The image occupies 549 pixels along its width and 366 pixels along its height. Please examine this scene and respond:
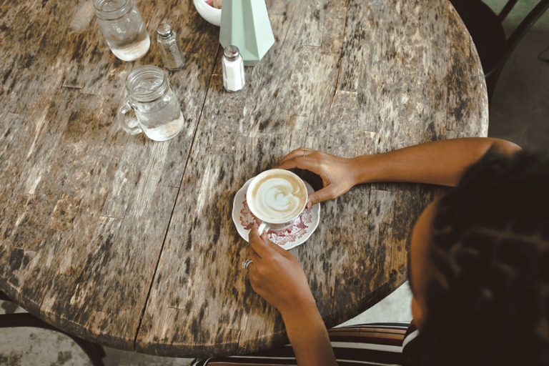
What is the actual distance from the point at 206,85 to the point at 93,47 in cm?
39

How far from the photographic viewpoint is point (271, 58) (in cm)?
113

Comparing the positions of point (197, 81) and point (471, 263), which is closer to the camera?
point (471, 263)

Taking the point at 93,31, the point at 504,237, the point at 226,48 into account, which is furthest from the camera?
the point at 93,31

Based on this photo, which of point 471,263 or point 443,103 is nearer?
point 471,263

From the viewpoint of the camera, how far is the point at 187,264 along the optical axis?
0.85 meters

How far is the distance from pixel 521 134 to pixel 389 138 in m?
1.63

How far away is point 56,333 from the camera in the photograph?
5.28 ft

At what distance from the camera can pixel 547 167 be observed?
0.50m

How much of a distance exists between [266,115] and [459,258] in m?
0.67

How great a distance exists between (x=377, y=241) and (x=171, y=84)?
729 mm

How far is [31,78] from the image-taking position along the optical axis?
1.09 meters

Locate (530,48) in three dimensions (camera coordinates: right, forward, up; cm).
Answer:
(168, 240, 88)

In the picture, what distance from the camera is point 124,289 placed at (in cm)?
82

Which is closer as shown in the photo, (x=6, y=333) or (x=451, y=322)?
(x=451, y=322)

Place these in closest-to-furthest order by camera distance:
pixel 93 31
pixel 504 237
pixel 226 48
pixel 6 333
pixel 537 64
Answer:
pixel 504 237 → pixel 226 48 → pixel 93 31 → pixel 6 333 → pixel 537 64

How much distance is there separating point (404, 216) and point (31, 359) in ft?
5.48

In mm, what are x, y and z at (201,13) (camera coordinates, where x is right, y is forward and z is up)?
(-227, 1147, 530)

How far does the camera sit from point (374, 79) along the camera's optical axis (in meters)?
1.08

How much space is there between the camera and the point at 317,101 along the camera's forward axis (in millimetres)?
1055

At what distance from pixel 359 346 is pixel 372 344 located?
0.12 ft

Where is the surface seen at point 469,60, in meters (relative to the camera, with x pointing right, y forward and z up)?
(0.59, 1.11, 0.37)

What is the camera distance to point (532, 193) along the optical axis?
18.6 inches
